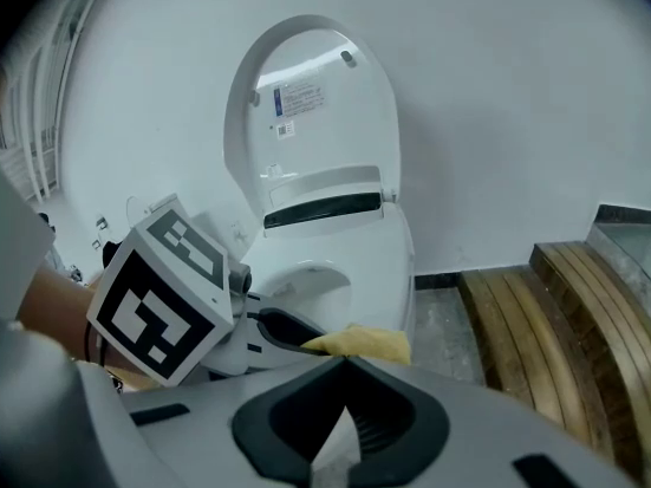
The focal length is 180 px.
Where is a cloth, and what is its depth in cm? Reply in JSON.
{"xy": [358, 340], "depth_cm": 15.6}
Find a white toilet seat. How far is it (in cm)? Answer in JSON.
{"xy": [371, 254], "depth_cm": 30.8}
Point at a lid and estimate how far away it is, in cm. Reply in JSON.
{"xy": [311, 128], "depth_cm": 36.0}
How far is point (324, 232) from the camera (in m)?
0.382
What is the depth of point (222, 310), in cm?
7.5
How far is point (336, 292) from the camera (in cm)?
48.2
